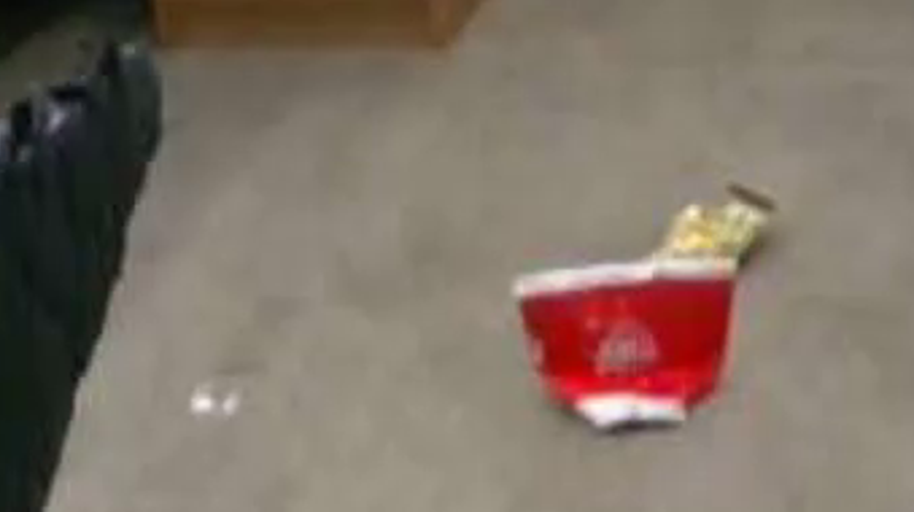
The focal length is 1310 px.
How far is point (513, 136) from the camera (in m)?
1.455
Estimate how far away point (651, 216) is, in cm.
127.2
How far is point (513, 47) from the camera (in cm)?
166.3
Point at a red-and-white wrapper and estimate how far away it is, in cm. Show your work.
Pixel: (629, 335)
Edge pixels: (531, 352), (730, 336)
Size in pixels = √((730 - 531)² + (352 - 336)²) = 200 px
Physical size ≈ 15.4 cm
Depth = focal length · physical size / size in pixels = 1310 · 15.4 / 200 = 100.9 cm
